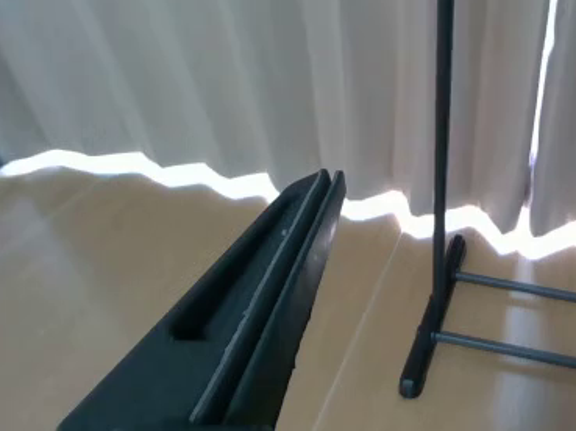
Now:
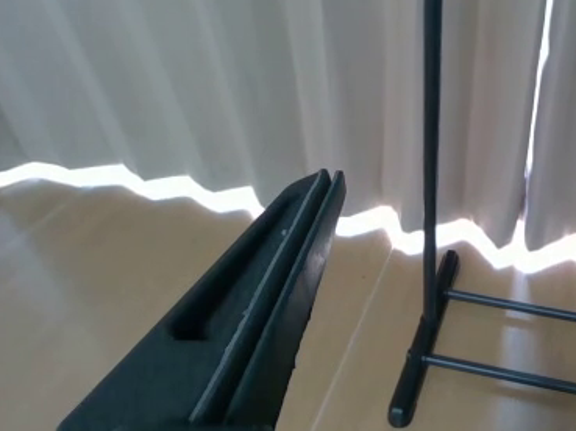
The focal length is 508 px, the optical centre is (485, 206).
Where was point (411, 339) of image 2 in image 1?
[420, 317]
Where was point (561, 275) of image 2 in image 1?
[564, 260]
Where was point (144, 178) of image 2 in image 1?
[162, 165]
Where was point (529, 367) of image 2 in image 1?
[534, 344]
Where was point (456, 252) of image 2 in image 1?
[463, 237]
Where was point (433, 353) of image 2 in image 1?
[441, 330]
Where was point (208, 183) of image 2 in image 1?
[224, 170]
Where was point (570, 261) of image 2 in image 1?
[573, 247]
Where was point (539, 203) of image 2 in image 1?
[543, 191]
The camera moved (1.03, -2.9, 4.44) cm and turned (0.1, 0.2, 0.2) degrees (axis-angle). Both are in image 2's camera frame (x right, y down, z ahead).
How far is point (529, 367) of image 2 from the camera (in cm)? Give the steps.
Match in image 1: (534, 344)
Lens distortion: small
With the camera's turn undone = (534, 344) rotated by (-0.1, -0.2, -0.2) degrees = (533, 345)
Disparity in y = 345 - 367 = -22 px
Pixels from centre = 345 - 206 = 139 px
Depth = (focal length · move down - pixels from centre · move ahead) / disparity = (508 · (-2.9) - 139 · 4.44) / (-22) = (-1473.2 - 617.16) / (-22) = -2090.36 / (-22) = 95.0 cm
